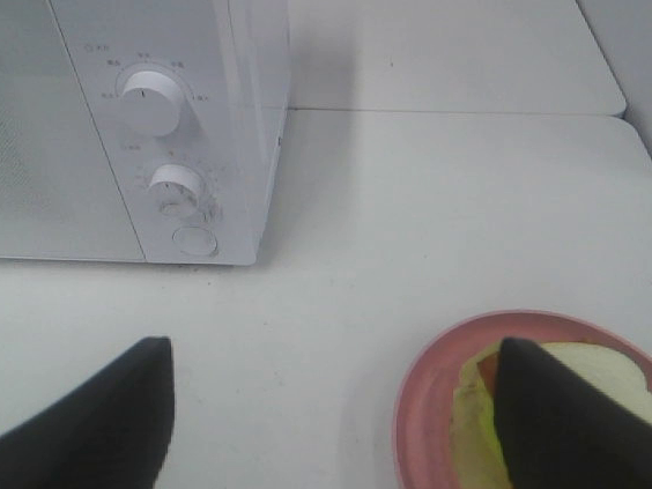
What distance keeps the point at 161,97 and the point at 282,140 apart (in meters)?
0.28

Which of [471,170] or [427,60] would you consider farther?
[427,60]

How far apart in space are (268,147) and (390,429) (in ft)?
0.86

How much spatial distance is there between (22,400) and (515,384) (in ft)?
1.38

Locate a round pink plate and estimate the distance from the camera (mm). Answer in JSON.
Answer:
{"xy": [423, 377], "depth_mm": 420}

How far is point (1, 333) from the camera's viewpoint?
1.539ft

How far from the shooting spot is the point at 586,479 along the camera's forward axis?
8.5 cm

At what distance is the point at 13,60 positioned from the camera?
1.153ft

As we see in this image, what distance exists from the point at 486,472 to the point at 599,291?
20.6 centimetres

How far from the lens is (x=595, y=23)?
75.0 cm

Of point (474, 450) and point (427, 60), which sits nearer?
point (474, 450)

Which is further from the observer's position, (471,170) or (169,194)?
(471,170)

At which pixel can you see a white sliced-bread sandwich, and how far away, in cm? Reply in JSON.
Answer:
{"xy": [599, 372], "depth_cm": 38.2}

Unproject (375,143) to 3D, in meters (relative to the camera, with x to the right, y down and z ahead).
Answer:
(0.053, -0.109, 0.619)

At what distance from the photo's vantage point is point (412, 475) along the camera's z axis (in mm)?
381

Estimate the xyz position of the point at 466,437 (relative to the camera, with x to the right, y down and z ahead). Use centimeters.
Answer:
(9.2, 12.6, 38.3)

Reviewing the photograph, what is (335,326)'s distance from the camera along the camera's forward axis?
1.530 feet

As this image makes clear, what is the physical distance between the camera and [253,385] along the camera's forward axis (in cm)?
43.5

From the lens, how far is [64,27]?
1.089 ft
